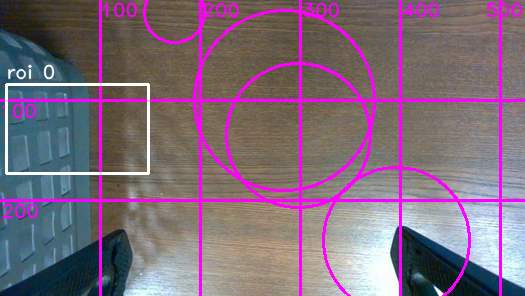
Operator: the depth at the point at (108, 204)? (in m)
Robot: Approx. 0.310 m.
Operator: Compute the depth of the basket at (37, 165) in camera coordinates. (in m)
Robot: Approx. 0.222 m.
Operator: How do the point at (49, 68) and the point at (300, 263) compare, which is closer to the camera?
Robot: The point at (49, 68).
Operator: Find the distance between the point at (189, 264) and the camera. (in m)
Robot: Approx. 0.316 m.
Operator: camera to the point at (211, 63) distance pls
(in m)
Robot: Approx. 0.272 m.
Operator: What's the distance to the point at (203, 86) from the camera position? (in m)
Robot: Approx. 0.277 m.
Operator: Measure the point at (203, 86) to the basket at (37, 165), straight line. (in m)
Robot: Approx. 0.159 m.
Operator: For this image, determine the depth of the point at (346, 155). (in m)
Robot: Approx. 0.277 m.
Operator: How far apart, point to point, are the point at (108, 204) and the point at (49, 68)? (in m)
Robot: Approx. 0.156 m.
